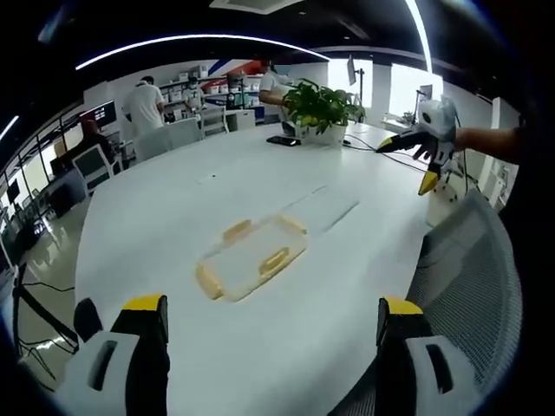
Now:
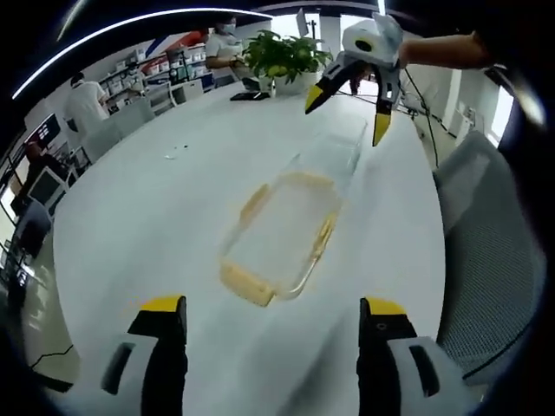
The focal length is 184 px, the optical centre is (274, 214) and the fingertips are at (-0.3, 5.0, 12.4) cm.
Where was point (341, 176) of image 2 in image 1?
[316, 227]
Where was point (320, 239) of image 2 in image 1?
[267, 267]
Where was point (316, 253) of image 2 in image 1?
[262, 276]
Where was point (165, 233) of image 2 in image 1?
[173, 235]
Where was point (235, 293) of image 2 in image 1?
[199, 285]
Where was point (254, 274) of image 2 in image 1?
[217, 277]
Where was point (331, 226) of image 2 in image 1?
[285, 260]
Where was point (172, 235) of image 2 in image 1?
[177, 237]
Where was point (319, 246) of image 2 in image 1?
[266, 272]
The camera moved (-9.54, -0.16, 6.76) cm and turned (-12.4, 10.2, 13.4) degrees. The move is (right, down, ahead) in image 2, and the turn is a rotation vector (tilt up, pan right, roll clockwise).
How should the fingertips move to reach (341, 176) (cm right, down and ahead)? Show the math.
Match in image 1: (316, 227)
Lens distortion: small
With the camera's turn undone = (316, 227) rotated by (12.4, -10.2, -13.4) degrees = (280, 181)
Shift in x = 280 - 341 = -61 px
Pixels from centre = 280 - 274 = 6 px
Depth = (focal length · move right - pixels from centre · move ahead) / shift = (184 · (-9.54) - 6 · 6.76) / (-61) = (-1755.36 - 40.56) / (-61) = -1795.92 / (-61) = 29.4 cm
Right of the camera ≈ 11.3 cm
Down from the camera ≈ -6.5 cm
Offset = (right, down, depth) - fingertips = (11.3, -6.5, 29.4) - (-0.3, 5.0, 12.4) = (11.6, -11.5, 17.0) cm
Between the fingers? no
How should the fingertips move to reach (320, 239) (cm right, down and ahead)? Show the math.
Match in image 1: (267, 267)
Lens distortion: small
With the camera's turn undone = (267, 267) rotated by (12.4, -10.2, -13.4) degrees = (242, 231)
Shift in x = 242 - 320 = -78 px
Pixels from centre = 242 - 274 = -32 px
Depth = (focal length · move right - pixels from centre · move ahead) / shift = (184 · (-9.54) - (-32) · 6.76) / (-78) = (-1755.36 - (-216.32)) / (-78) = -1539.04 / (-78) = 19.7 cm
Right of the camera = (x - centre x) · depth / focal length = (320 - 274) · 19.7 / 184 = 4.9 cm
Down from the camera = (y - centre y) · depth / focal length = (239 - 214) · 19.7 / 184 = 2.7 cm
Offset = (right, down, depth) - fingertips = (4.9, 2.7, 19.7) - (-0.3, 5.0, 12.4) = (5.2, -2.3, 7.3) cm
Between the fingers? no
